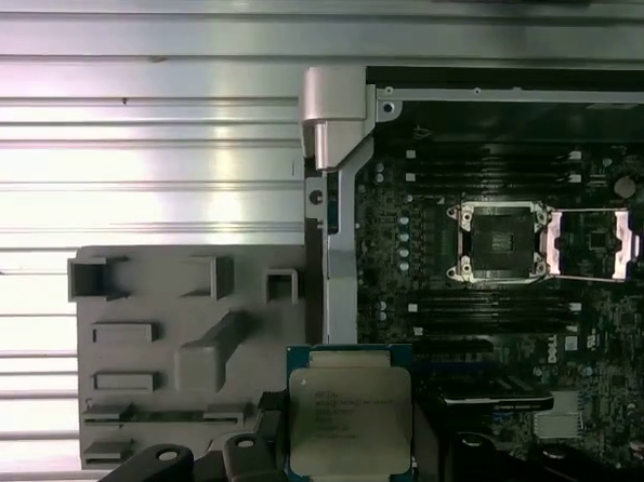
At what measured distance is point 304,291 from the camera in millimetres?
399

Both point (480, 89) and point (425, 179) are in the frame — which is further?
point (425, 179)

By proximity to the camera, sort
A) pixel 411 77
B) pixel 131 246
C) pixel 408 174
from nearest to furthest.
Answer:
pixel 411 77, pixel 408 174, pixel 131 246

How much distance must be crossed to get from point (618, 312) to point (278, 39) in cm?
41.3

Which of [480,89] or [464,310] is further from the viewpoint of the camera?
[464,310]

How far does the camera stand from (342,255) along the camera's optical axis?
251 millimetres

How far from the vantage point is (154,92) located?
0.405 m

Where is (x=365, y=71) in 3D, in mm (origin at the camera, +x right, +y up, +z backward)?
(24, 94, -238)

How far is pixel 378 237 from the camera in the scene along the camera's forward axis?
0.392 m

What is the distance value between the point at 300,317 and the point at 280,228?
0.281 feet

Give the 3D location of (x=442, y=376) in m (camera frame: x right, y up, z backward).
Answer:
(0.111, -0.126, -0.392)

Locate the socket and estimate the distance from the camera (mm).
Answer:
[504, 241], 391 mm

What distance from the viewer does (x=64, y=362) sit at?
40.6 cm

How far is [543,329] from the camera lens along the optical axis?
1.289ft

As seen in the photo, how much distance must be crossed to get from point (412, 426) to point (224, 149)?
32.6 centimetres

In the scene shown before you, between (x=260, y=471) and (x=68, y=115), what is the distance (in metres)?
0.419

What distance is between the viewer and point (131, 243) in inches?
15.94

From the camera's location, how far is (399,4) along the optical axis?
1.350 feet
